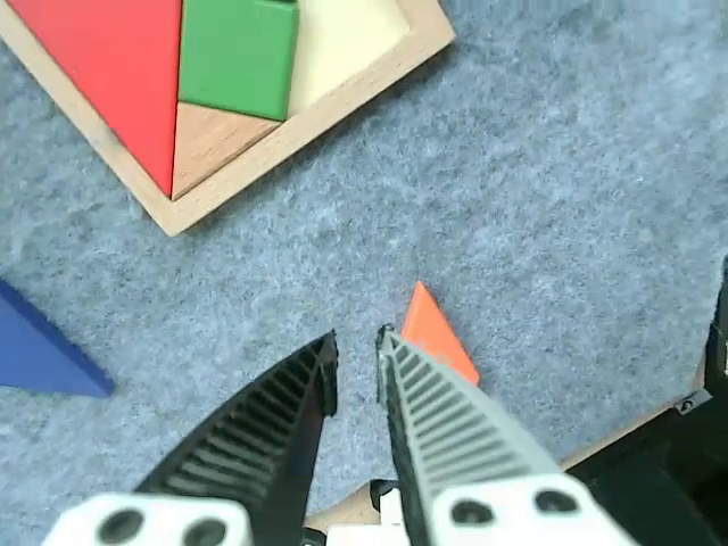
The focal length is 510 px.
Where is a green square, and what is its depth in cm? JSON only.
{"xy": [237, 58], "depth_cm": 16.5}
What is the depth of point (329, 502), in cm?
23.9
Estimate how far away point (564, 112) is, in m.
0.177
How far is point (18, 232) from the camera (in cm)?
19.8
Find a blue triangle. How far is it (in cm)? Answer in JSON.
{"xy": [40, 354], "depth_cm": 20.7}
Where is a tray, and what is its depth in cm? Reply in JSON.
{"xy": [342, 105], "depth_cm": 17.1}
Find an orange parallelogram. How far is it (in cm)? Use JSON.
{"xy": [438, 334], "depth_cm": 19.9}
